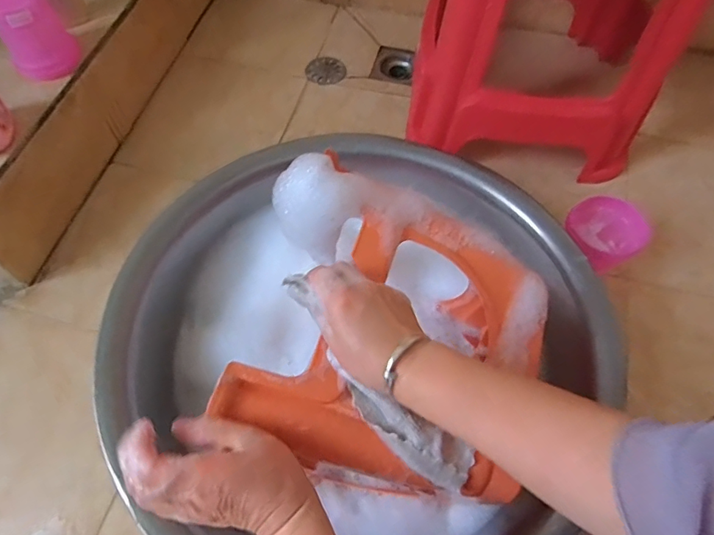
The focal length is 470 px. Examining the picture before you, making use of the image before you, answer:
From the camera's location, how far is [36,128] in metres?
0.650

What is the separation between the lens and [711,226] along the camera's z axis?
0.814 metres

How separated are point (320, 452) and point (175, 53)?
0.890m

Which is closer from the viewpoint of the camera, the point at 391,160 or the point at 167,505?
the point at 167,505

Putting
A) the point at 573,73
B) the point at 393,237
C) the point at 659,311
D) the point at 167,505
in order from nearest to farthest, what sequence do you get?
the point at 167,505, the point at 393,237, the point at 659,311, the point at 573,73

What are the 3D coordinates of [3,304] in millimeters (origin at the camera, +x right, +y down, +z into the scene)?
(-534, 57, 676)

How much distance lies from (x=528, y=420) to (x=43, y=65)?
774mm

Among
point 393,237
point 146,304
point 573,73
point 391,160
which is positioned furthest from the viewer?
point 573,73

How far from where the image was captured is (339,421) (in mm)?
358

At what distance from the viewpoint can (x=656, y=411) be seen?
0.684 metres

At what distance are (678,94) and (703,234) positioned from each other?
369 mm

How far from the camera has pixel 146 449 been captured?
28.4cm

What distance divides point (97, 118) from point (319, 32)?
490 mm

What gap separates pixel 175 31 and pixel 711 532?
1.058m

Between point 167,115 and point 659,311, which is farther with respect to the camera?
point 167,115

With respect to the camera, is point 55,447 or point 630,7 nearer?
point 55,447

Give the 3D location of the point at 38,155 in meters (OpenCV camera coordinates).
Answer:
(-0.466, -0.163, 0.657)

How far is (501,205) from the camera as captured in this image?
24.74 inches

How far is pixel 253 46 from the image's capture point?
981 millimetres

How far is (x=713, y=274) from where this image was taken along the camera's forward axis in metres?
0.765

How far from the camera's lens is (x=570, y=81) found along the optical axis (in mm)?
1057

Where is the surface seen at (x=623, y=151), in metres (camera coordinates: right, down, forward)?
(0.437, -0.191, 0.801)

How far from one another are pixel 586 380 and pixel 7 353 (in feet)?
2.505
